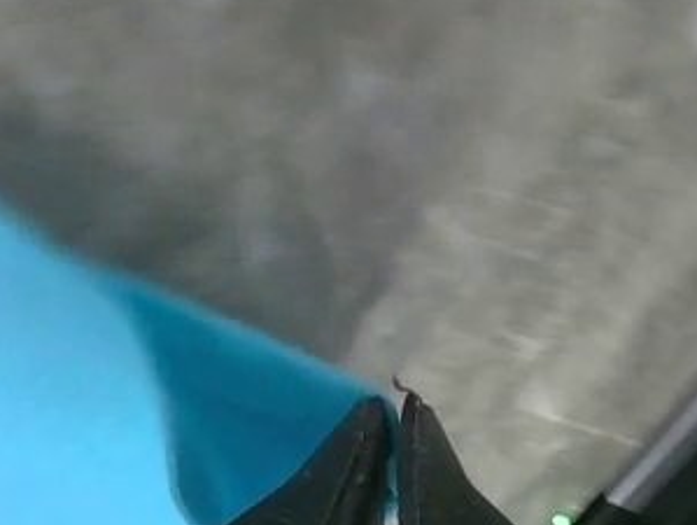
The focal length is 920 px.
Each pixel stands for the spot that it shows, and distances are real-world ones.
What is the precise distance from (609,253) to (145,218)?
0.089 meters

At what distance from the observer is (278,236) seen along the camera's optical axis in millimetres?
156

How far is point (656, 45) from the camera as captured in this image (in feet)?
0.526

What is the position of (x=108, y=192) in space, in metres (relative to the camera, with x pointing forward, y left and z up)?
(0.145, 0.036, 0.010)

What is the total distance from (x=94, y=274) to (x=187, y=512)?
0.052 m

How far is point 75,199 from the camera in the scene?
0.471ft

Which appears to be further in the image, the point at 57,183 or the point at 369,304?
the point at 369,304

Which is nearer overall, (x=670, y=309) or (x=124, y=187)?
(x=124, y=187)

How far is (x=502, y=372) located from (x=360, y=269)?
42 mm

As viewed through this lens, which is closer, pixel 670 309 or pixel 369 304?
pixel 369 304

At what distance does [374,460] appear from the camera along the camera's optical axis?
0.118 meters

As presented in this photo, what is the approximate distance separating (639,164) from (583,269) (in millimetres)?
23

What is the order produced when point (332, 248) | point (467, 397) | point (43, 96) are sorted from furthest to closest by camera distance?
point (467, 397), point (332, 248), point (43, 96)

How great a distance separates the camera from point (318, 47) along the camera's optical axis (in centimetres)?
14.3

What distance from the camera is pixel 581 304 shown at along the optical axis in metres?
0.183

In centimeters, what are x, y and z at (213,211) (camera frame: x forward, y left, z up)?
(15.1, 2.1, 0.8)

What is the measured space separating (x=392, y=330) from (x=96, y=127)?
65 mm

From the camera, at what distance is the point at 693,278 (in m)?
0.189

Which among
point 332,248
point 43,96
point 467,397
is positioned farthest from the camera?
point 467,397

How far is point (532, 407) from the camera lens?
193 millimetres

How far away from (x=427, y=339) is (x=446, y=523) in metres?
0.084

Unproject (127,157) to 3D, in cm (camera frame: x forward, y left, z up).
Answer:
(14.3, 3.3, 1.6)

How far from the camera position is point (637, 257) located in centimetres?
18.2
